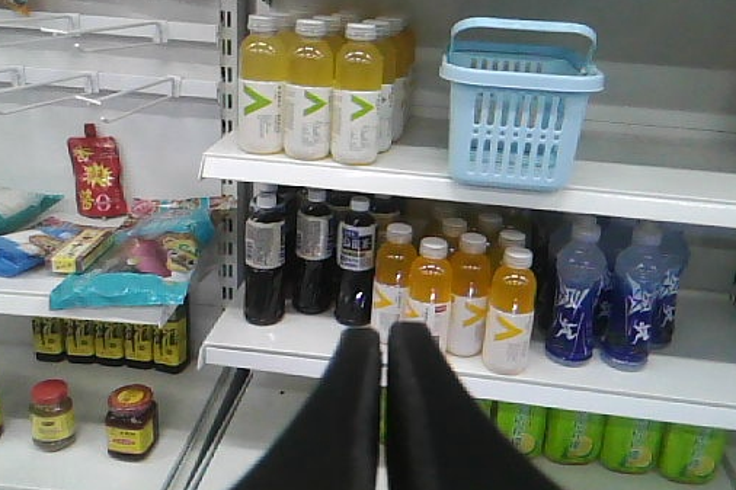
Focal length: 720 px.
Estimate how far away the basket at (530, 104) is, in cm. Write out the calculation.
Physical span: about 16.1 cm
Opposite edges: (451, 99), (586, 108)
Apparent span = sqrt((586 - 451)^2 + (108 - 99)^2) = 135 px
Depth = focal length * physical span / apparent span = 720 * 16.1 / 135 = 85.9 cm
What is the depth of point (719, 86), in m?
1.20
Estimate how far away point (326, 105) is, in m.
0.94
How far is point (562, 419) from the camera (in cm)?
120.8
